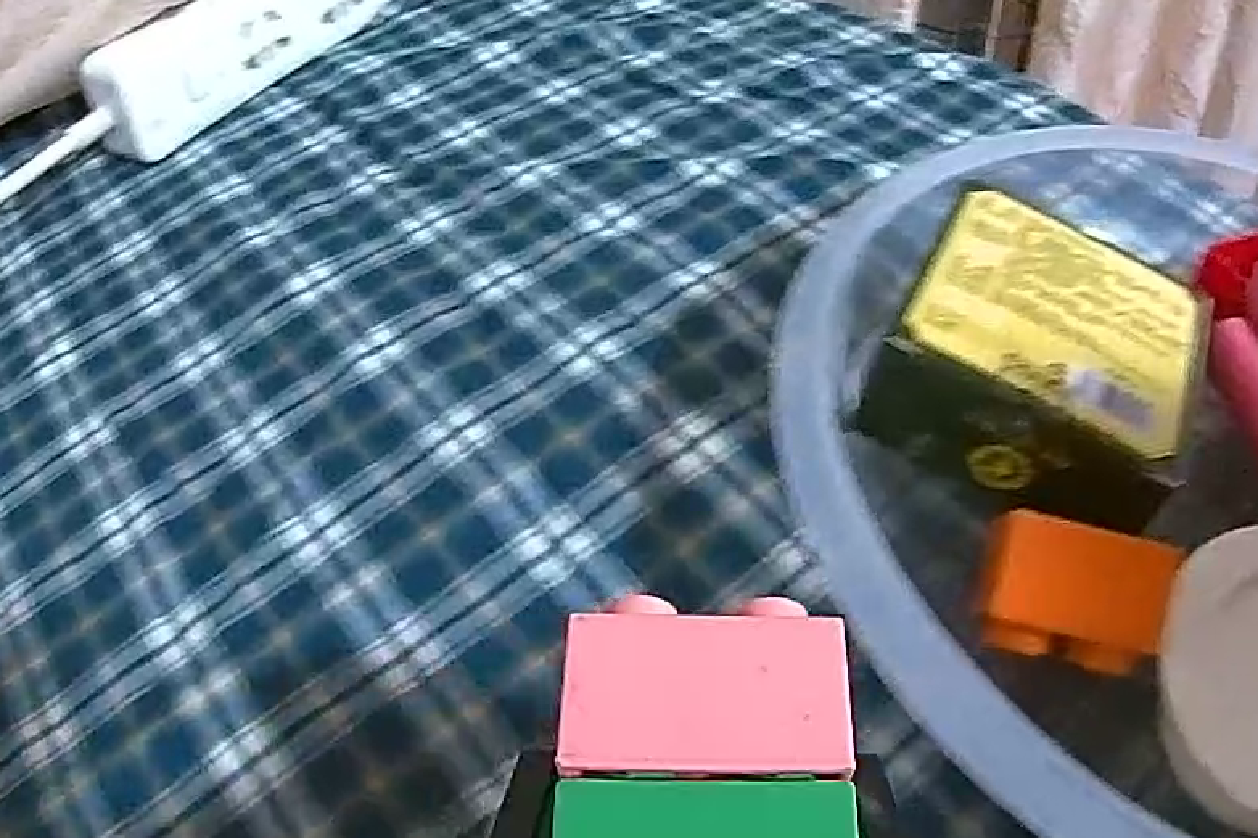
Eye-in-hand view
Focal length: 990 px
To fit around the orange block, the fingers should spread 0.02 m.
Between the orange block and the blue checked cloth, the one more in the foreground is the orange block.
